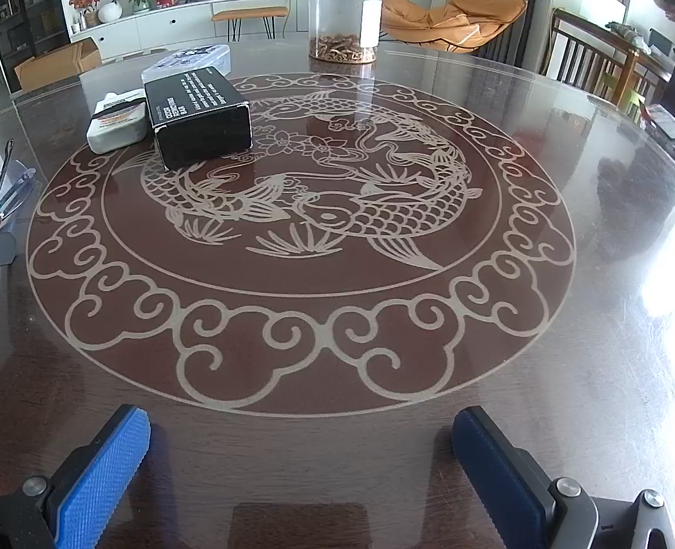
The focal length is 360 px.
Query: Give an estimate of the distance between the spot at pixel (357, 278) and the spot at pixel (37, 53). (Unit: meters) Answer in a sentence.
Result: The distance of the spot at pixel (357, 278) from the spot at pixel (37, 53) is about 3.61 metres.
Query: Say which is nearer to the lens: the spot at pixel (37, 53) or the spot at pixel (550, 361). Answer in a sentence.
Result: The spot at pixel (37, 53) and the spot at pixel (550, 361) differ in depth, and the closer of them is the spot at pixel (550, 361).
Query: Please tell me the depth of the spot at pixel (532, 37) as seen from the camera. (Unit: meters) Answer in a sentence.
Result: From where the picture was taken, the spot at pixel (532, 37) is about 1.74 metres away.
Query: the spot at pixel (474, 405) vs the spot at pixel (357, 278), which is further away
Answer in a sentence.
Result: Checking the spot at pixel (474, 405) against the spot at pixel (357, 278), the farther from the camera turns out to be the spot at pixel (357, 278).
Query: If I'm looking through this camera, how far away is the spot at pixel (35, 223)? (Unit: meters) Answer in a sentence.
Result: From the viewpoint of this photo, the spot at pixel (35, 223) is 0.16 metres away.
Query: Check: the spot at pixel (583, 305) nearer than 0.36 metres to camera? Write 1 for yes and 0 for no.
Result: 1
